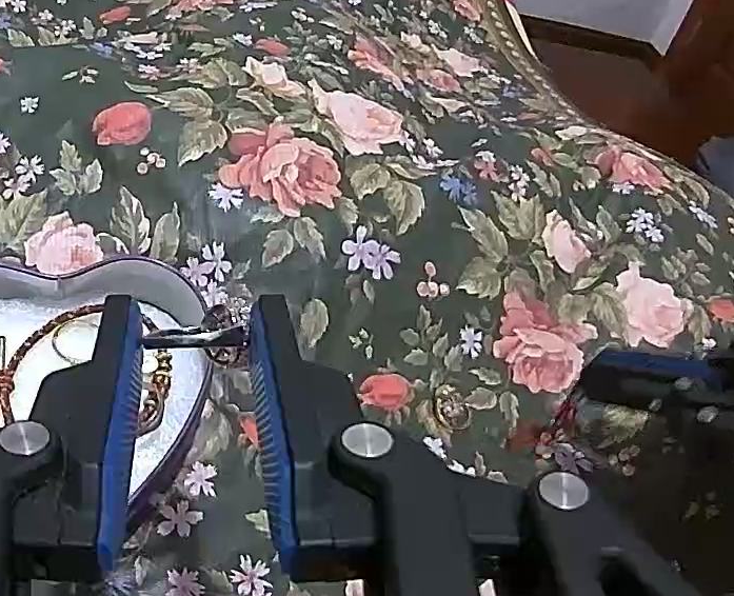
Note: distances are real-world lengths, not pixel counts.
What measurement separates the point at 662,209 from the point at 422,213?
6.81 inches

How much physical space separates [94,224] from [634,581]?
251 millimetres

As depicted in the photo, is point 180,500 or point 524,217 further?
point 524,217

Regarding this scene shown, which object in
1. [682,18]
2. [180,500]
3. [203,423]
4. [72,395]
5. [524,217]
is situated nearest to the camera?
[72,395]

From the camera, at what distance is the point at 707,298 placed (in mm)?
333

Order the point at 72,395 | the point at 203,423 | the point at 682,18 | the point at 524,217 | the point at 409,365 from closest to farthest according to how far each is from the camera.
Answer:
the point at 72,395, the point at 203,423, the point at 409,365, the point at 524,217, the point at 682,18

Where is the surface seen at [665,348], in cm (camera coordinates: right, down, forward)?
(15.8, 3.3, 31.7)

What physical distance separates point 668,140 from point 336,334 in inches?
79.06

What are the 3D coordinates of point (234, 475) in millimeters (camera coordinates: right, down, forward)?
(-45, 65, 226)

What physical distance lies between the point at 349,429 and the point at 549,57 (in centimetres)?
212.2

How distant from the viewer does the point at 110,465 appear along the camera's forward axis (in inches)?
3.09

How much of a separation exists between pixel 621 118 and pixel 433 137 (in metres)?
1.769

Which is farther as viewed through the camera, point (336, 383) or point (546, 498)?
point (336, 383)

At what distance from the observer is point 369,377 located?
0.923 ft

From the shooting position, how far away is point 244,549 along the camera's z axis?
0.211m

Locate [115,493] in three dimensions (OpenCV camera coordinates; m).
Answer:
(-0.031, 0.027, 0.077)

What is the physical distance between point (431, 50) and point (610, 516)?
0.663 m

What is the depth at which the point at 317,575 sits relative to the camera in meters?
0.078

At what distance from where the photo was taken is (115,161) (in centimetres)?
26.9

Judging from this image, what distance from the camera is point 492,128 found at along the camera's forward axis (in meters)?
0.409

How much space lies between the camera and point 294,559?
7.6cm

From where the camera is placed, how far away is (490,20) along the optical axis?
0.780m
